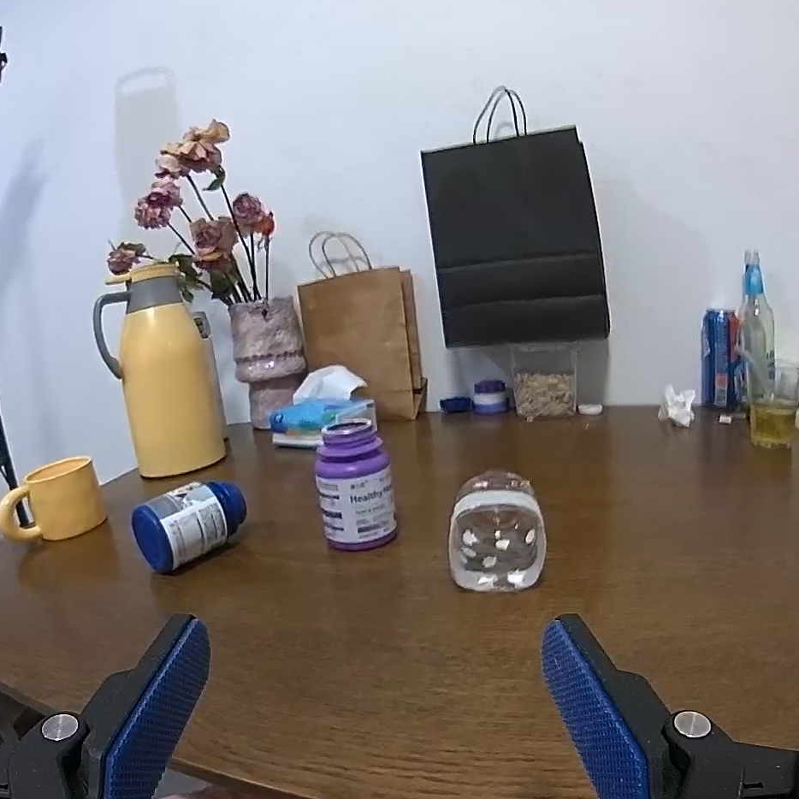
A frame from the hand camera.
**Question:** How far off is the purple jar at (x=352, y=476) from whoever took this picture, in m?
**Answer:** 0.410 m

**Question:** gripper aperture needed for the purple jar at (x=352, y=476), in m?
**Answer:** 0.060 m

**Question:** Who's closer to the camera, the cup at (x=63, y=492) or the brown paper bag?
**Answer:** the cup

